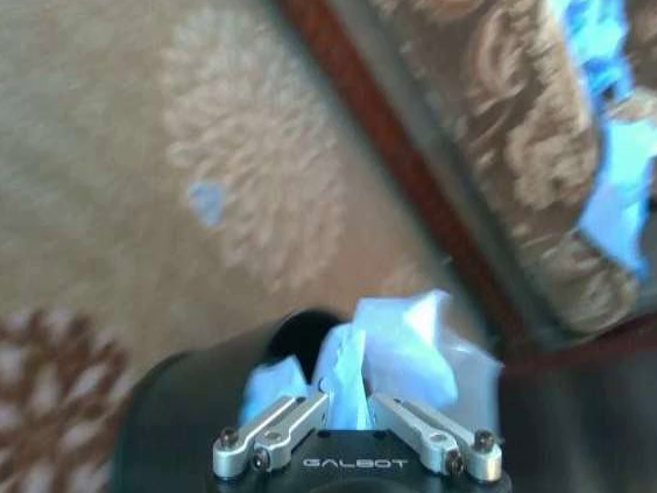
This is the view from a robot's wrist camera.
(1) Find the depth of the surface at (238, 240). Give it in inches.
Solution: 25.5
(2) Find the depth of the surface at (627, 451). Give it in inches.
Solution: 21.9
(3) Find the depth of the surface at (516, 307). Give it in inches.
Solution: 47.2
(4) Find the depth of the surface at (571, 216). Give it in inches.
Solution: 32.8
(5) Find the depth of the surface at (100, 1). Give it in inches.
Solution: 21.9
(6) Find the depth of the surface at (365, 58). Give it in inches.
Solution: 30.9
